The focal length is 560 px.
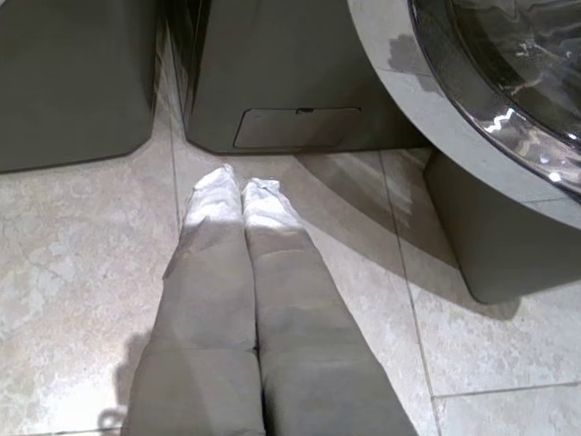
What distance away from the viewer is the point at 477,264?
851mm

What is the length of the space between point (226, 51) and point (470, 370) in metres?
0.56

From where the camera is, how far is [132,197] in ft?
2.67

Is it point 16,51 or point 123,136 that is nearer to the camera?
point 16,51

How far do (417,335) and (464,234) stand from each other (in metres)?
0.16

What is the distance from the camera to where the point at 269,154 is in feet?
2.94

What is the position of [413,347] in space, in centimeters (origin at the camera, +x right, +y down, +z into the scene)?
(16.8, 18.4, 83.9)

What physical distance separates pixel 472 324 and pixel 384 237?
6.94 inches

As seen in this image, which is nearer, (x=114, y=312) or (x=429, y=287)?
(x=114, y=312)

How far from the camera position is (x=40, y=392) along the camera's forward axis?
27.06 inches

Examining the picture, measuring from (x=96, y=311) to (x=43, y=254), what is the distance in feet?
0.38

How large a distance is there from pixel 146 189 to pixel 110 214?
0.07 metres

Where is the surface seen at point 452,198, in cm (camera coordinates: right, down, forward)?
(22.8, -2.8, 87.2)

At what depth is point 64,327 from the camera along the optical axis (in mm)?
723

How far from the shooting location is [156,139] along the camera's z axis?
857 millimetres

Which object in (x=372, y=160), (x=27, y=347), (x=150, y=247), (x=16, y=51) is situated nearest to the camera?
(x=16, y=51)

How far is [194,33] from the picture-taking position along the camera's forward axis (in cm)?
66.6

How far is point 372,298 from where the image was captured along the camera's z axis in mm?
851

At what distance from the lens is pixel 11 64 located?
54.7 centimetres

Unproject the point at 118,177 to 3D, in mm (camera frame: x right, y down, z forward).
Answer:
(-262, -61, 820)

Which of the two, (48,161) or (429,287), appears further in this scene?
(429,287)

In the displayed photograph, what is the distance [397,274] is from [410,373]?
0.469 feet

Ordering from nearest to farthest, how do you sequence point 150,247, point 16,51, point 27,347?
1. point 16,51
2. point 27,347
3. point 150,247
